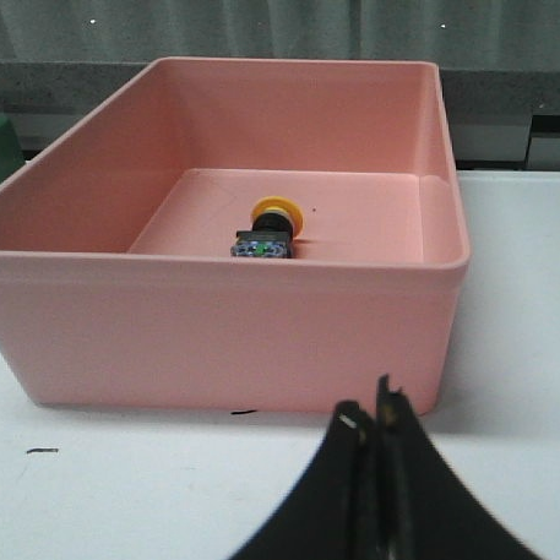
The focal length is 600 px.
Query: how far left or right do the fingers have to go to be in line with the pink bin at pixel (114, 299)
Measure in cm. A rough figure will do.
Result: 12 cm to the left
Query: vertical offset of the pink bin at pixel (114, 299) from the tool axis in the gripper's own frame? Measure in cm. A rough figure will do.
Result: 4 cm down
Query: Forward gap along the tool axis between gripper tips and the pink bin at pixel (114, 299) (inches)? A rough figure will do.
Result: about 6 in
